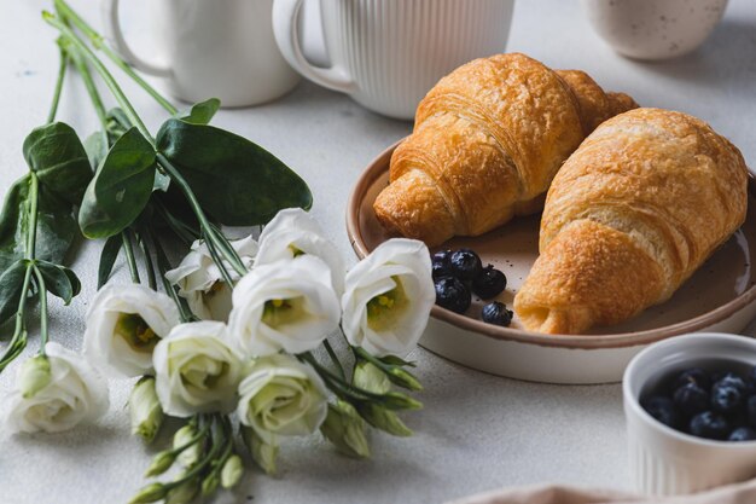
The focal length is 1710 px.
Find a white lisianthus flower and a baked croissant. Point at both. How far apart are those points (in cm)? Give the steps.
White lisianthus flower: at (389, 297), depth ~ 80.1 cm
Baked croissant: at (489, 145), depth ~ 91.9 cm
Gap across the image ~ 9.6 cm
Depth gap = 91.9 - 80.1 = 11.8 cm
Distance = sqrt(gap across the image**2 + depth gap**2) = sqrt(9.6**2 + 11.8**2) = 15.2 cm
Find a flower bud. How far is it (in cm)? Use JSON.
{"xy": [145, 410], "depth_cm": 78.8}
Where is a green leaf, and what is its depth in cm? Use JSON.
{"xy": [231, 173], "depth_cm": 90.0}
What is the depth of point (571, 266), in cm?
84.2
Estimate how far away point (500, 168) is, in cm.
91.5
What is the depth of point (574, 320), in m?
0.839
